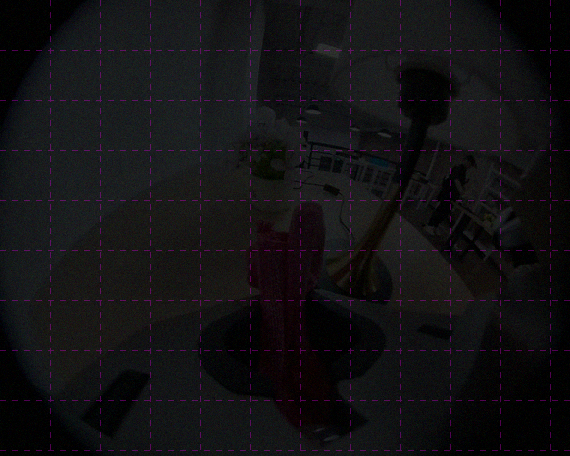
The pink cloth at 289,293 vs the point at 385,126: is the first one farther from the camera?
no
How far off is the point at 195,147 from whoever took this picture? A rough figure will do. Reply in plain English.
The distance between the lens and the point at 195,147 is 718 millimetres.
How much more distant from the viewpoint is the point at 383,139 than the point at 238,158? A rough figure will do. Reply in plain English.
The distance from the camera to the point at 383,139 exceeds that to the point at 238,158 by 3782 millimetres.
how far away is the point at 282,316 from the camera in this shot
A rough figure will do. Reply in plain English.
The point at 282,316 lies at roughly 79 millimetres from the camera.
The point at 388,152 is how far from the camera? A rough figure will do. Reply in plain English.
The scene depth at the point at 388,152 is 3953 millimetres.
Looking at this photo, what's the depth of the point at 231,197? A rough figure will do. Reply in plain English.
Along the camera's viewing axis, the point at 231,197 is 377 millimetres out.
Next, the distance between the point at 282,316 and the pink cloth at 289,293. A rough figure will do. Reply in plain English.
The point at 282,316 and the pink cloth at 289,293 are 17 millimetres apart.
